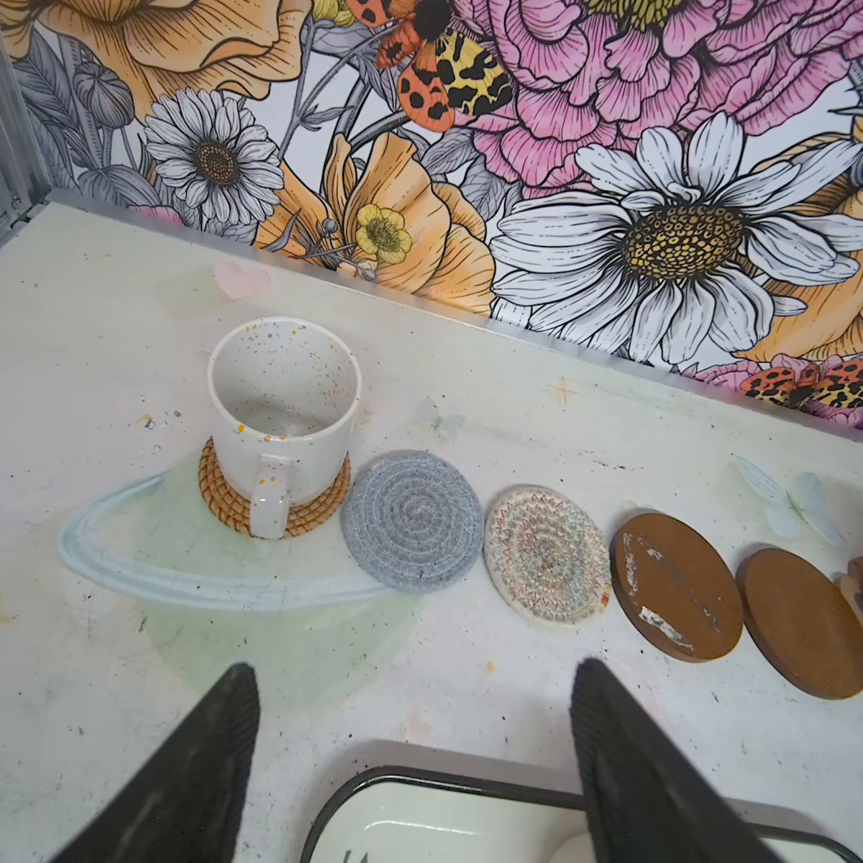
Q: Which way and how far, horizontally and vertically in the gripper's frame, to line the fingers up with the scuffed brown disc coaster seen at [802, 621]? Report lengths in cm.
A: In the gripper frame, pointing the fingers straight at the scuffed brown disc coaster seen at [802, 621] calls for a shift of 31.6 cm to the right and 22.9 cm down.
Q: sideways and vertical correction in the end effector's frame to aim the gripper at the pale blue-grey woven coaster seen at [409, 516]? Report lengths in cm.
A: Aligning the claw with the pale blue-grey woven coaster seen at [409, 516] in the gripper's own frame takes 0.3 cm to the left and 13.8 cm down.
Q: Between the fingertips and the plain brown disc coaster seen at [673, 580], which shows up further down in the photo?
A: The fingertips are further down in the photo.
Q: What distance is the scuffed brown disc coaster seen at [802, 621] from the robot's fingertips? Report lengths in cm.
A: Roughly 44.6 cm.
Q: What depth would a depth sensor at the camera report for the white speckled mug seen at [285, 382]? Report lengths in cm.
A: Somewhere near 34.9 cm.
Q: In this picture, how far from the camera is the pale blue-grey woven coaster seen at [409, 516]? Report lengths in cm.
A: The camera is 36.3 cm from the pale blue-grey woven coaster seen at [409, 516].
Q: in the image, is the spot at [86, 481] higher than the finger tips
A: Yes.
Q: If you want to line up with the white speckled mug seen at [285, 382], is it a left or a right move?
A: I'd say left.
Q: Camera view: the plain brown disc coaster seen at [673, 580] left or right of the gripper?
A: From what I can see, right.
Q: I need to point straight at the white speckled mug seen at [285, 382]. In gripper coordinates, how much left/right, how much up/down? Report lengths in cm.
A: To line the gripper up with the white speckled mug seen at [285, 382] in its own frame, it should move 9.2 cm to the left and 4.8 cm down.
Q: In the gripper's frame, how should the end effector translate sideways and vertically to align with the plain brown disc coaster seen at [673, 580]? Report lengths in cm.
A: The in-plane displacement from the gripper axis to the plain brown disc coaster seen at [673, 580] amounts to 20.5 cm to the right and 19.3 cm down.
